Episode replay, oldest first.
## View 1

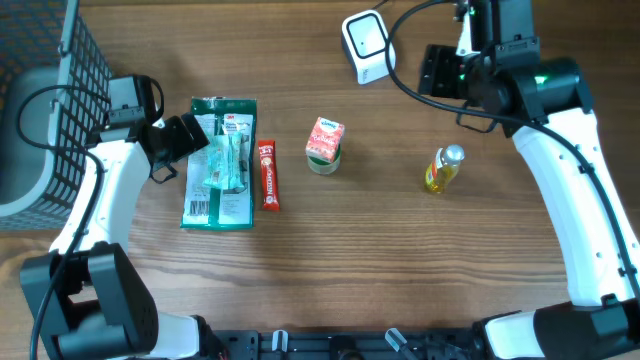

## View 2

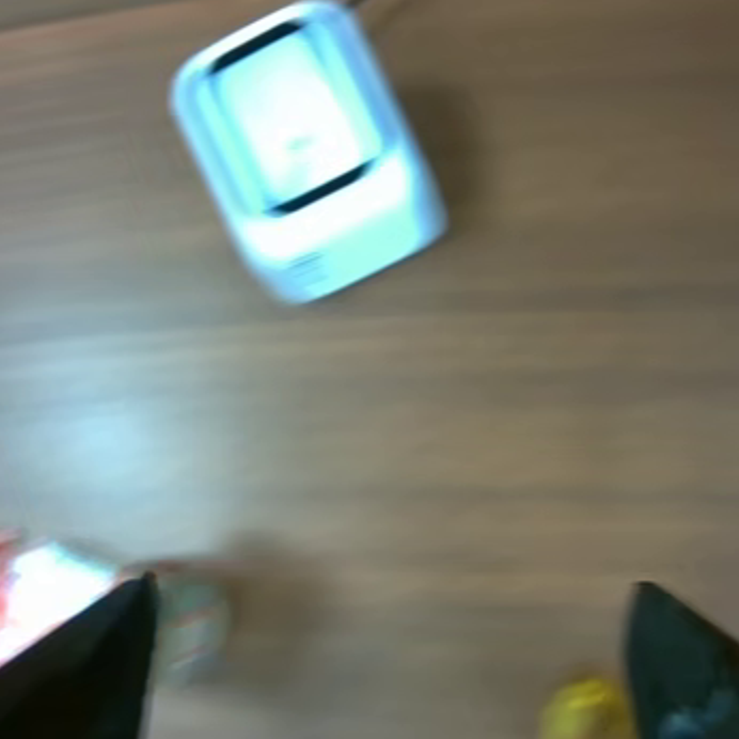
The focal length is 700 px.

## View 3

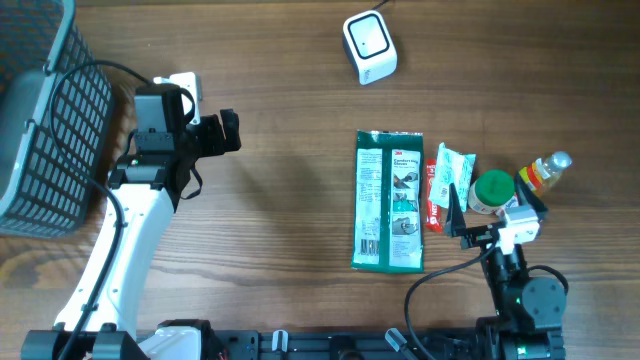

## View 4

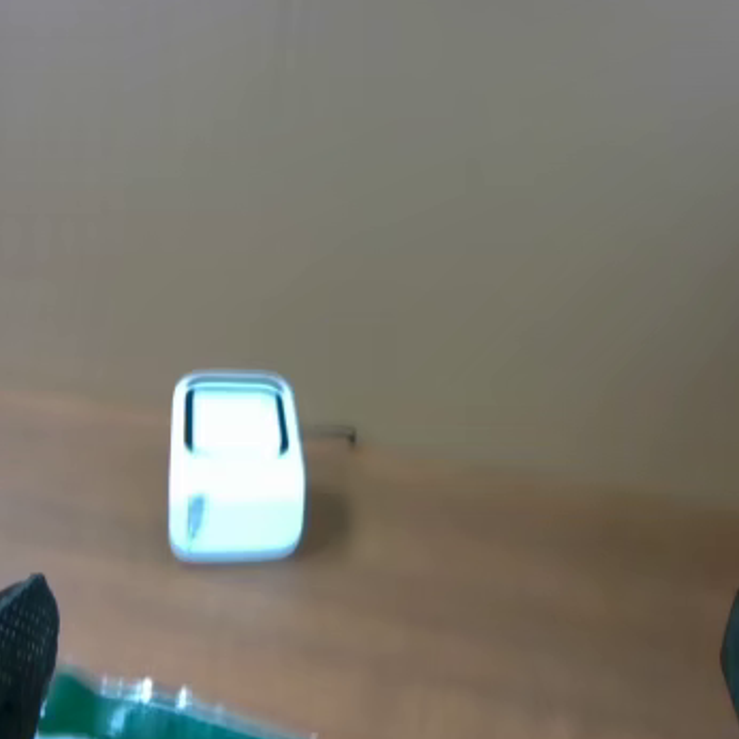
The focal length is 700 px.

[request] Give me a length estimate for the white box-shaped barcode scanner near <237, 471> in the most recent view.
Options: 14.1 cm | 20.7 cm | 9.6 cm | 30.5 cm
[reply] 14.1 cm
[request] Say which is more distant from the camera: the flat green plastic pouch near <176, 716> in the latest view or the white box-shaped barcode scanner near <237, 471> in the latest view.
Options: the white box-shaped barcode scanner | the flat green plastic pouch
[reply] the white box-shaped barcode scanner
